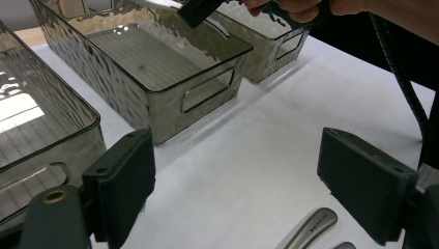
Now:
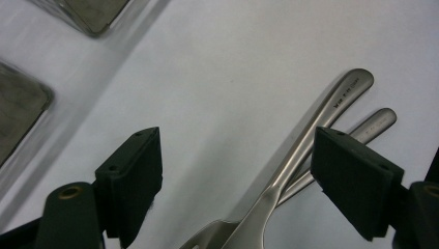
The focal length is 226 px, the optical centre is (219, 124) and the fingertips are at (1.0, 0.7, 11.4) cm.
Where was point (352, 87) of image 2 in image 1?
[323, 219]
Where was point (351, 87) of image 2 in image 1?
[322, 219]
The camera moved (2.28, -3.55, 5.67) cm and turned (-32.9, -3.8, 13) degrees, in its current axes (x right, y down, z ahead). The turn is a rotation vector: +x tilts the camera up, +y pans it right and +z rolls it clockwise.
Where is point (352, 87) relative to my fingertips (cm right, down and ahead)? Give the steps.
Match in image 1: (323, 219)
Lens distortion: small
With the camera's turn undone = (323, 219) rotated by (32.9, 3.8, -13) degrees = (341, 58)
Shift in y = 58 - 87 = -29 px
Pixels from centre = 58 - 124 = -66 px
Depth = (focal length * move down - pixels from centre * move ahead) / shift = (226 * (-3.55) - (-66) * 5.67) / (-29) = (-802.3 - (-374.22)) / (-29) = -428.08 / (-29) = 14.8 cm
Right of the camera = (x - centre x) * depth / focal length = (352 - 219) * 14.8 / 226 = 8.7 cm
Down from the camera = (y - centre y) * depth / focal length = (87 - 124) * 14.8 / 226 = -2.4 cm
From the fingertips = (right, down, depth) - fingertips = (8.7, -2.4, 14.8) - (1.0, 0.7, 11.4) = (7.7, -3.1, 3.4) cm
If I closed now, would that point be between the fingertips? no
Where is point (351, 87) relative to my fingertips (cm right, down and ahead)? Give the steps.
Match in image 1: (322, 219)
Lens distortion: small
With the camera's turn undone = (322, 219) rotated by (32.9, 3.8, -13) degrees = (340, 59)
Shift in y = 59 - 87 = -28 px
Pixels from centre = 59 - 124 = -65 px
Depth = (focal length * move down - pixels from centre * move ahead) / shift = (226 * (-3.55) - (-65) * 5.67) / (-28) = (-802.3 - (-368.55)) / (-28) = -433.75 / (-28) = 15.5 cm
Right of the camera ≈ 9.2 cm
Down from the camera ≈ -2.6 cm
From the fingertips = (right, down, depth) - fingertips = (9.2, -2.6, 15.5) - (1.0, 0.7, 11.4) = (8.2, -3.3, 4.1) cm
If I closed now, would that point be between the fingertips? no
